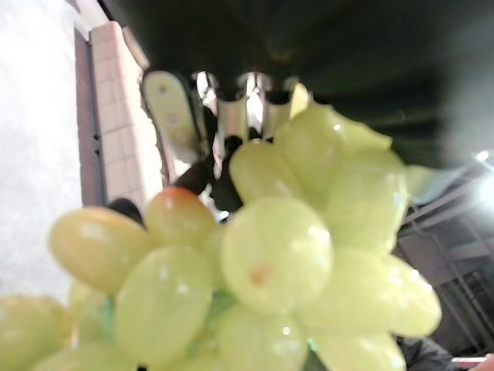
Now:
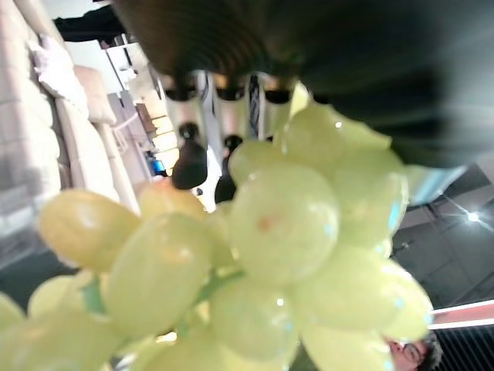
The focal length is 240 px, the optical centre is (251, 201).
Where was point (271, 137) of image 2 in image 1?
on the gripper
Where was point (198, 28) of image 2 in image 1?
on the gripper
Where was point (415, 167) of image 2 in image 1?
on the gripper
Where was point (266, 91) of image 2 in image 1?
on the gripper
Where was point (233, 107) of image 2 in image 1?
on the gripper
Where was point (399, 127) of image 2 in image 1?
on the gripper
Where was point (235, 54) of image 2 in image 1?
on the gripper
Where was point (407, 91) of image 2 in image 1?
on the gripper
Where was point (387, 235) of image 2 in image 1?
on the gripper
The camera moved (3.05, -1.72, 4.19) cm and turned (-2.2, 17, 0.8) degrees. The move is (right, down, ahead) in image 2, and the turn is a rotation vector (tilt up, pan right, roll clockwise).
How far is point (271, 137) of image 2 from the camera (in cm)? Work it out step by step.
Match in image 1: it moves with the camera, so can't triangulate
Estimated depth: about 11.0 cm
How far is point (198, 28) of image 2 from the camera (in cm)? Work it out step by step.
Match in image 1: it moves with the camera, so can't triangulate
Estimated depth: about 6.1 cm
